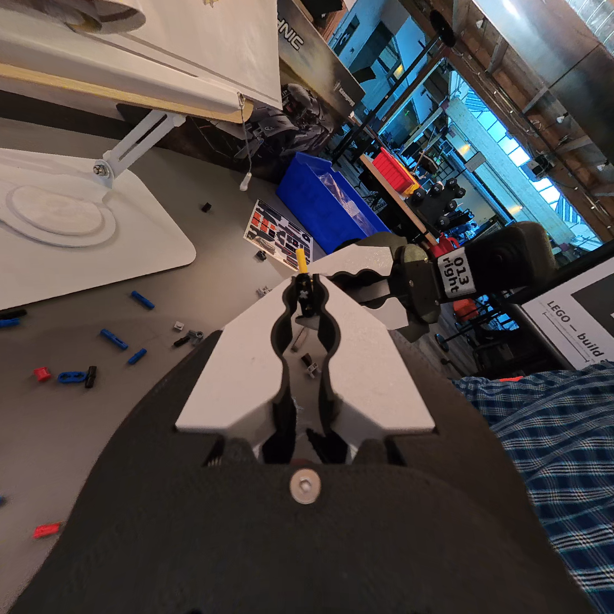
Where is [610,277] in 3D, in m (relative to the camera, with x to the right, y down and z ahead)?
(0.515, -0.050, 0.438)

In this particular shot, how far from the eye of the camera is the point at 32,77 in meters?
0.123

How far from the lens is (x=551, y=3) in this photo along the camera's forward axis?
2.648 meters

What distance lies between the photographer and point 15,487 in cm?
15.0

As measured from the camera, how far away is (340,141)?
4439 millimetres

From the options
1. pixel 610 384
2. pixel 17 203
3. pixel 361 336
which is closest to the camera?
pixel 361 336

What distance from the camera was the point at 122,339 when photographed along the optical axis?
229mm

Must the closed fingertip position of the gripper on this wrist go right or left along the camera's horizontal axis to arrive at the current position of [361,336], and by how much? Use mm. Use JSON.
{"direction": "right", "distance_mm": 19}

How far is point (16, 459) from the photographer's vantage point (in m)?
0.155

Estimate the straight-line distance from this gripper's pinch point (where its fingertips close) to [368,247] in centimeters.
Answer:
7.3

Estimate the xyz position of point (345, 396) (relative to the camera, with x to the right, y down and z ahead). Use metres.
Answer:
(0.010, 0.024, 0.071)

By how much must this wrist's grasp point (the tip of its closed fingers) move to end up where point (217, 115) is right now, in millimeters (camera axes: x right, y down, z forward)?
(-85, -166, 92)

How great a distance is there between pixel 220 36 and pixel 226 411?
30.1 centimetres

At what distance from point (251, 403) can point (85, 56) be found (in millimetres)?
180

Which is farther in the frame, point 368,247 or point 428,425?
point 368,247

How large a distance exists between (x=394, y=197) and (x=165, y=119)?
161.9 cm

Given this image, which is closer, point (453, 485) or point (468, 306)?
point (453, 485)

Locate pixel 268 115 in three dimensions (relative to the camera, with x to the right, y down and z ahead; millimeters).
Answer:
(-71, -350, 471)

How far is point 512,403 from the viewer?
0.359 m

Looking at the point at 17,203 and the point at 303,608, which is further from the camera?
the point at 17,203

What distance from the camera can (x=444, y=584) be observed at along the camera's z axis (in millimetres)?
38

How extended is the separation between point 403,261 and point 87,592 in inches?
9.02

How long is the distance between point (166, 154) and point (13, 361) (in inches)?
14.80

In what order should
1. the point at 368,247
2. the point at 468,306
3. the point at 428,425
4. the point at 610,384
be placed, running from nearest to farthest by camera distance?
the point at 428,425
the point at 368,247
the point at 610,384
the point at 468,306

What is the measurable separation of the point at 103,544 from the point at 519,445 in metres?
0.352

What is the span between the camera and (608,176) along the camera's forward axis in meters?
4.618

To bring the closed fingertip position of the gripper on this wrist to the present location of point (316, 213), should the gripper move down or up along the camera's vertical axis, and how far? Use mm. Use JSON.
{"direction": "up", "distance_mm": 195}
